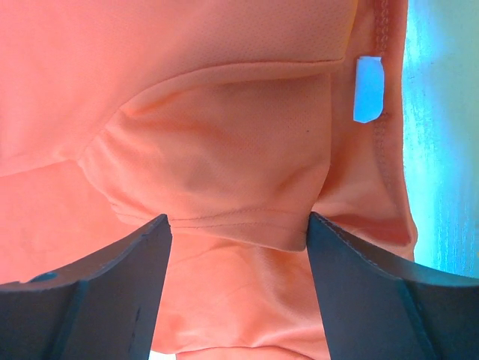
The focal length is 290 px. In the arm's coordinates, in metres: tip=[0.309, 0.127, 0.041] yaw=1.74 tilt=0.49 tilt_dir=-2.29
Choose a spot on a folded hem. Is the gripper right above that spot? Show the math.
Folded hem: at (224, 224)
Where the gripper would land: (243, 208)
Error right in the picture ≈ -0.011 m
Error up in the picture ≈ -0.011 m
Picture right, in the arm's axes = (cos(yaw), sin(yaw)) = (cos(1.74), sin(1.74)) = (-0.168, 0.986)
Picture up, in the arm's axes = (-sin(yaw), cos(yaw)) = (-0.986, -0.168)
Move = error right · picture right + error up · picture up = -0.011 · (-0.168, 0.986) + (-0.011) · (-0.986, -0.168) = (0.013, -0.009) m
Goal = tip + move = (0.309, 0.127) + (0.013, -0.009) = (0.322, 0.118) m
Length of the move = √(0.013² + (-0.009)²) = 0.016 m
Lined up (within 0.02 m)? 0.016 < 0.02, so yes
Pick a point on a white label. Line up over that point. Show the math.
White label: at (368, 88)
Where the gripper would land: (243, 208)
Error right in the picture ≈ 0.050 m
Error up in the picture ≈ 0.063 m
Picture right, in the arm's axes = (cos(yaw), sin(yaw)) = (cos(1.74), sin(1.74)) = (-0.168, 0.986)
Picture up, in the arm's axes = (-sin(yaw), cos(yaw)) = (-0.986, -0.168)
Move = error right · picture right + error up · picture up = 0.050 · (-0.168, 0.986) + 0.063 · (-0.986, -0.168) = (-0.071, 0.039) m
Goal = tip + move = (0.309, 0.127) + (-0.071, 0.039) = (0.238, 0.166) m
Length of the move = √((-0.071)² + 0.039²) = 0.081 m
Already lined up (within 0.02 m)? 0.081 ≥ 0.02, so no
